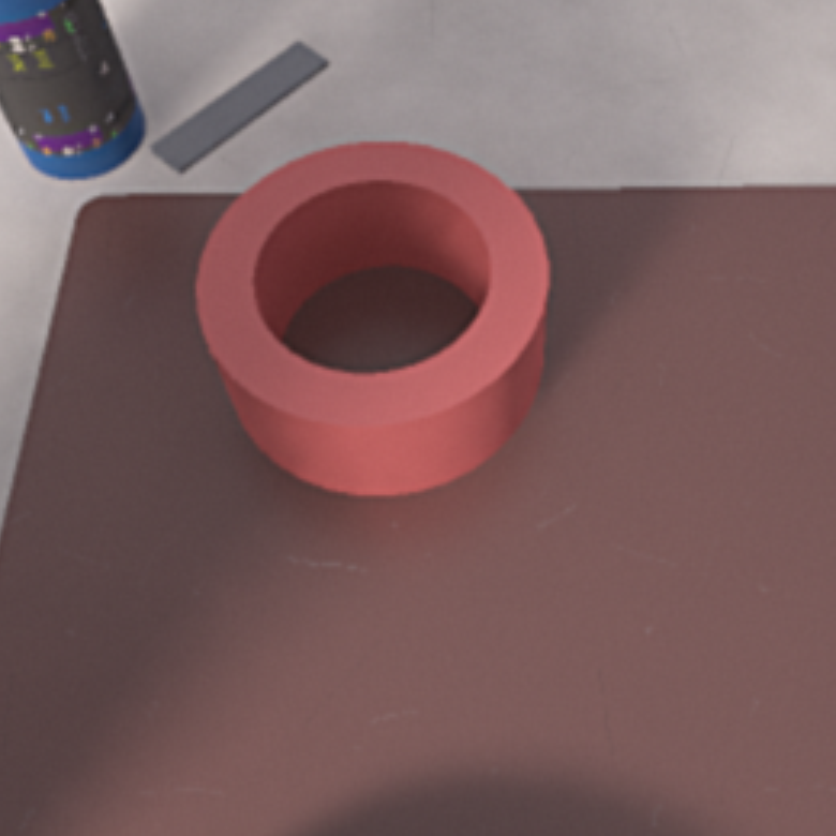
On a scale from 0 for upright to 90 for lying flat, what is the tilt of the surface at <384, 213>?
approximately 0 degrees
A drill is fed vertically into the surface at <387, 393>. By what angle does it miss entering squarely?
approximately 0 degrees
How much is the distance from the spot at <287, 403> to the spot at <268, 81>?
approximately 7 inches
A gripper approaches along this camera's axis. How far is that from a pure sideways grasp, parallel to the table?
approximately 61 degrees
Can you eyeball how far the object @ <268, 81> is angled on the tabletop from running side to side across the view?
approximately 46 degrees
